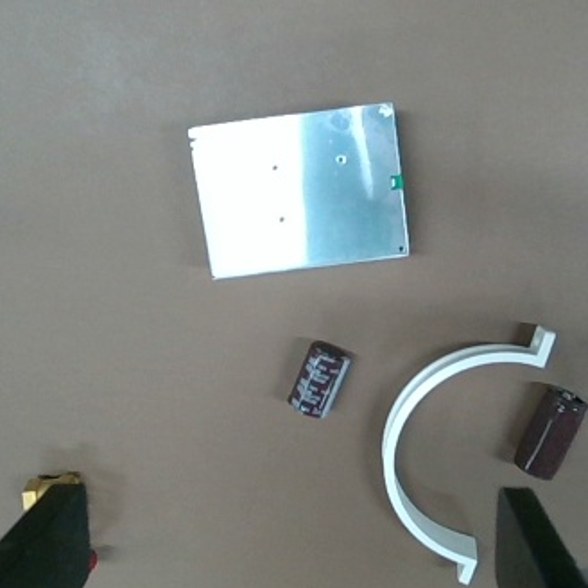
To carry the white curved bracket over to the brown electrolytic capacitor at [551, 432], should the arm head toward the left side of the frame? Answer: no
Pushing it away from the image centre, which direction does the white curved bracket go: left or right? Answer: right
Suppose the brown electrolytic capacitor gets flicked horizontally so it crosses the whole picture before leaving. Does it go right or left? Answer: left
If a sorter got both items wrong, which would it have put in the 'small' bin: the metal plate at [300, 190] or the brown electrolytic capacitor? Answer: the metal plate
